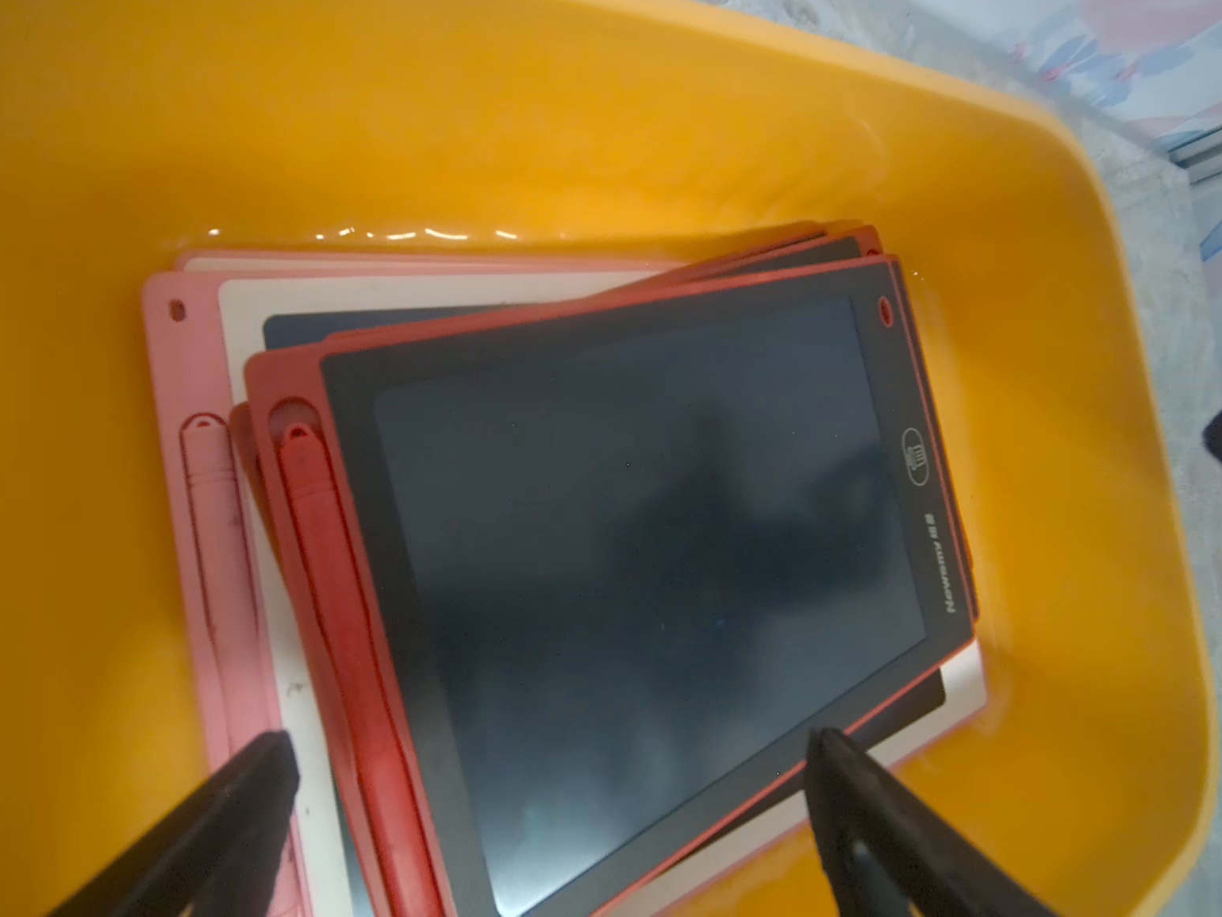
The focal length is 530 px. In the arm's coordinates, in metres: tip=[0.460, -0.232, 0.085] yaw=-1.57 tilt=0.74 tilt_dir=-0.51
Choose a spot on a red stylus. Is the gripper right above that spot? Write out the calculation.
Red stylus: at (386, 786)
Where the gripper would land: (490, 696)
Error right in the image ≈ -0.023 m
Error up in the image ≈ -0.016 m
Image right, in the arm's axes = (cos(yaw), sin(yaw)) = (cos(-1.57), sin(-1.57)) = (0.001, -1.000)
Image up, in the arm's axes = (-sin(yaw), cos(yaw)) = (1.000, 0.001)
Move = error right × image right + error up × image up = -0.023 × (0.001, -1.000) + (-0.016) × (1.000, 0.001) = (-0.016, 0.023) m
Goal = tip + move = (0.460, -0.232) + (-0.016, 0.023) = (0.444, -0.209) m
Distance to move = √((-0.016)² + 0.023²) = 0.028 m
Lined up (within 0.02 m)? 0.028 ≥ 0.02, so no
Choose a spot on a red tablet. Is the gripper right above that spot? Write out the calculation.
Red tablet: at (624, 564)
Where the gripper would land: (490, 696)
Error right in the image ≈ 0.039 m
Error up in the image ≈ 0.028 m
Image right, in the arm's axes = (cos(yaw), sin(yaw)) = (cos(-1.57), sin(-1.57)) = (0.001, -1.000)
Image up, in the arm's axes = (-sin(yaw), cos(yaw)) = (1.000, 0.001)
Move = error right × image right + error up × image up = 0.039 × (0.001, -1.000) + 0.028 × (1.000, 0.001) = (0.028, -0.039) m
Goal = tip + move = (0.460, -0.232) + (0.028, -0.039) = (0.488, -0.271) m
Distance to move = √(0.028² + (-0.039)²) = 0.048 m
Lined up (within 0.02 m)? 0.048 ≥ 0.02, so no
